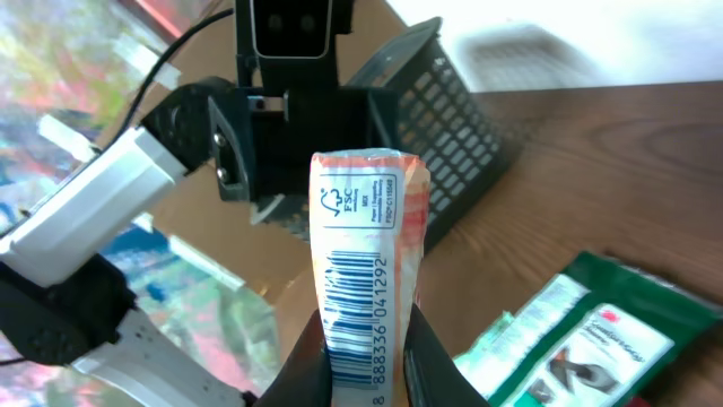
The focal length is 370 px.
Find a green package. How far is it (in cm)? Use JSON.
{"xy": [611, 321], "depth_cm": 32.7}
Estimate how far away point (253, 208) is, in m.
0.61
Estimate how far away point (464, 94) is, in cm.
58.1
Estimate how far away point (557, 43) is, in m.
0.62
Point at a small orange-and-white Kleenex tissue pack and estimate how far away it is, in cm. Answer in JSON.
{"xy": [367, 182], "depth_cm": 6.8}
